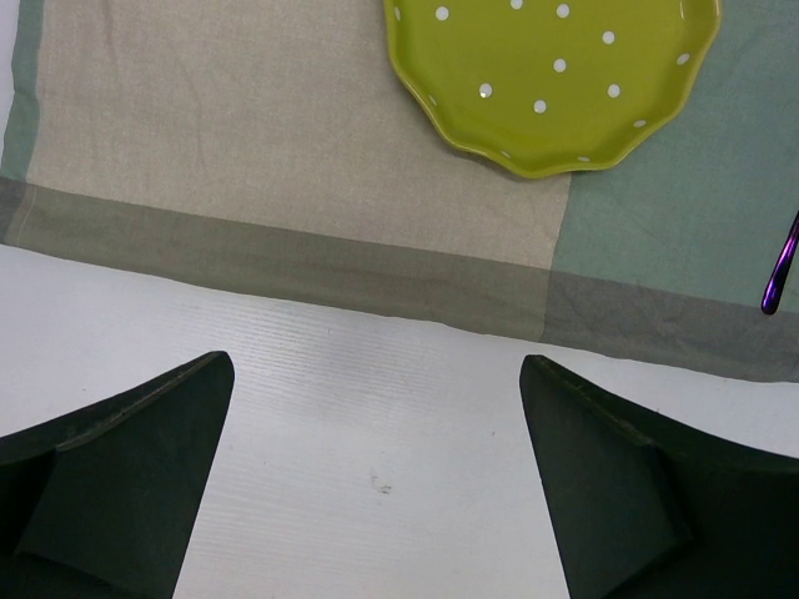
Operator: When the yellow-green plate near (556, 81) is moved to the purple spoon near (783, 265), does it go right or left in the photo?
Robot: right
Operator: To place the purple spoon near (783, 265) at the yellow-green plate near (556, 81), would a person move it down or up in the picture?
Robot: up
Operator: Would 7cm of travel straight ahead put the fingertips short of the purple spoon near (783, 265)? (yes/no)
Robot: Yes.
